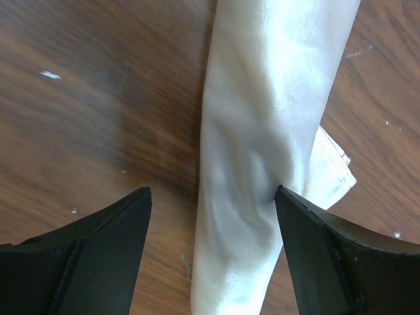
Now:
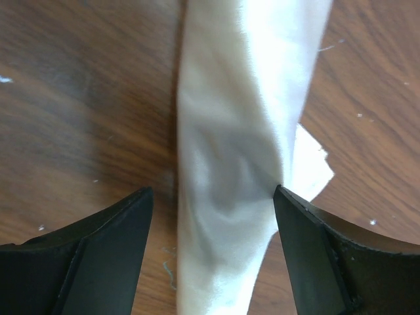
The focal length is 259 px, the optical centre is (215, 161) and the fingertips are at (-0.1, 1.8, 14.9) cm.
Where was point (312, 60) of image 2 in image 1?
[334, 66]
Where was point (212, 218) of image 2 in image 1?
[228, 214]
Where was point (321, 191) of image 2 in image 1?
[343, 198]
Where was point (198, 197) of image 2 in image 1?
[215, 194]
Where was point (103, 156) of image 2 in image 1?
[132, 149]
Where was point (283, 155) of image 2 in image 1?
[295, 157]
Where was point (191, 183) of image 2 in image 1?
[209, 179]
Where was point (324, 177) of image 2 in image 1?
[346, 184]
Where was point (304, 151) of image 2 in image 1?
[325, 156]
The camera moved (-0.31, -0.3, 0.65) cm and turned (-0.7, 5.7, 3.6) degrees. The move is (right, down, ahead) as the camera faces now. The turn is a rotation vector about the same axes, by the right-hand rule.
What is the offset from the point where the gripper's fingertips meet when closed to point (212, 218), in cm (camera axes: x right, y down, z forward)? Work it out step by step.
Match in image 1: (228, 214)
Lens distortion: small
Corrected for the turn = (228, 214) rotated by (0.7, -5.7, -3.6) degrees = (205, 211)
Parallax in x = 205 − 212 = -7 px, too small to triangulate
Depth by eye ≈ 15.8 cm
Right of the camera = (x − centre x) × depth ÷ focal length = (212 − 215) × 15.8 ÷ 259 = -0.2 cm
Down from the camera = (y − centre y) × depth ÷ focal length = (218 − 161) × 15.8 ÷ 259 = 3.5 cm
From the fingertips = (right, down, depth) − fingertips = (-0.2, 3.5, 15.8) − (-0.1, 1.8, 14.9) = (-0.1, 1.7, 0.9) cm
Is that point where the fingertips would close? maybe
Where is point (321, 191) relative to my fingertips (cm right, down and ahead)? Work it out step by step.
Match in image 1: (343, 198)
Lens distortion: small
Corrected for the turn = (343, 198) rotated by (0.7, -5.7, -3.6) degrees = (314, 186)
Parallax in x = 314 − 321 = -7 px, too small to triangulate
Depth by eye ≈ 19.6 cm
Right of the camera = (x − centre x) × depth ÷ focal length = (321 − 215) × 19.6 ÷ 259 = 8.0 cm
Down from the camera = (y − centre y) × depth ÷ focal length = (191 − 161) × 19.6 ÷ 259 = 2.3 cm
From the fingertips = (right, down, depth) − fingertips = (8.0, 2.3, 19.6) − (-0.1, 1.8, 14.9) = (8.1, 0.5, 4.7) cm
Is that point where the fingertips would close? no
